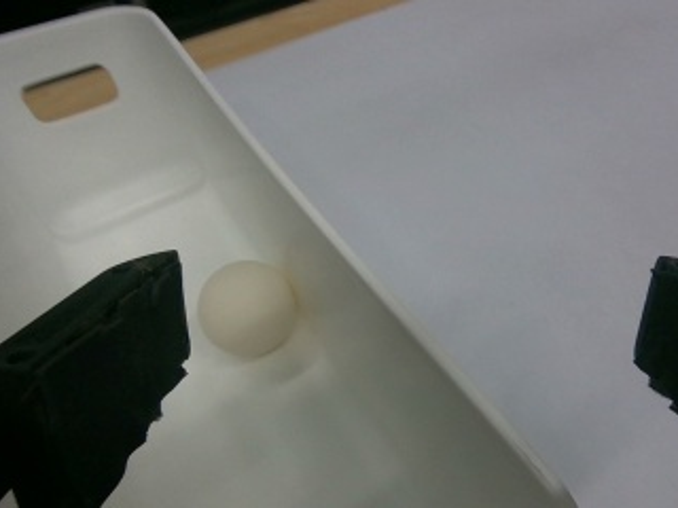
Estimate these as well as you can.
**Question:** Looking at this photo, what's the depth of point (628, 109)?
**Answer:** 29.9 centimetres

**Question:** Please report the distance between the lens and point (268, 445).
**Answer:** 18.4 centimetres

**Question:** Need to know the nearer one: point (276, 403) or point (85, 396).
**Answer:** point (85, 396)

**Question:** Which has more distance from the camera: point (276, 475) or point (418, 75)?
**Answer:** point (418, 75)

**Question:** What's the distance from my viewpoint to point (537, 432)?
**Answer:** 17.8 centimetres

